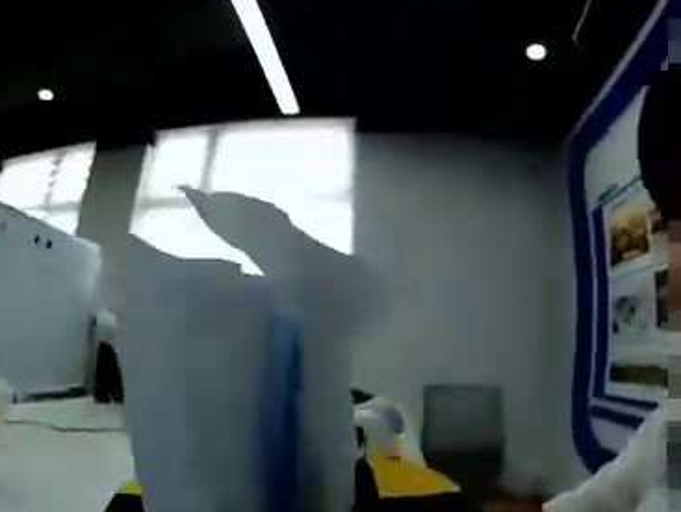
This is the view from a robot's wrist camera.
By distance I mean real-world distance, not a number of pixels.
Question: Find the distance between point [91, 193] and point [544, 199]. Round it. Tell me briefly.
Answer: Just about 13 feet.

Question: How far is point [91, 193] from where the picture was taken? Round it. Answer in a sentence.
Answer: That's 10 feet.

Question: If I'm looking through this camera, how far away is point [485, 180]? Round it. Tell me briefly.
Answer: Somewhere near 9 feet.

